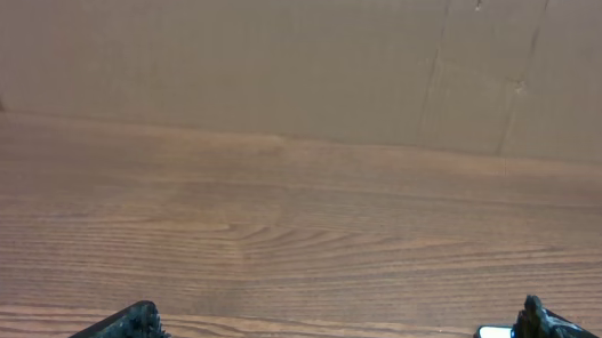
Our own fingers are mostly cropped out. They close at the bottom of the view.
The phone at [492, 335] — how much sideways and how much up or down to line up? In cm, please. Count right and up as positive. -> [12.1, -16.4]
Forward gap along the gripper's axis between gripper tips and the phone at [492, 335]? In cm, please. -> 14.7
